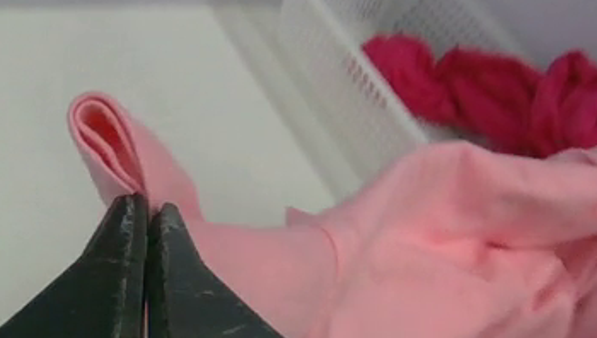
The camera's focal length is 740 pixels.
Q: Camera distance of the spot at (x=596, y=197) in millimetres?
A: The distance between the lens and the spot at (x=596, y=197) is 375mm.
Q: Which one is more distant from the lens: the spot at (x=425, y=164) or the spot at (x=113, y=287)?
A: Looking at the spot at (x=425, y=164) and the spot at (x=113, y=287), the one further back is the spot at (x=425, y=164).
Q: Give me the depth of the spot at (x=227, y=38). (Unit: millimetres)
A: From the lens, the spot at (x=227, y=38) is about 823mm away.
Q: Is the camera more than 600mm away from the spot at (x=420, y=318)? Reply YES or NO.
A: NO
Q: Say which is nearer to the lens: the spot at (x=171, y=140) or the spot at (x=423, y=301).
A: Of the spot at (x=171, y=140) and the spot at (x=423, y=301), the shallower in depth is the spot at (x=423, y=301).
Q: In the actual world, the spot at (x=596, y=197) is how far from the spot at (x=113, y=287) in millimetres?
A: The spot at (x=596, y=197) and the spot at (x=113, y=287) are 321mm apart.
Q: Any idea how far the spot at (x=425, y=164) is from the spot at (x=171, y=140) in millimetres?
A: The actual distance between the spot at (x=425, y=164) and the spot at (x=171, y=140) is close to 406mm.
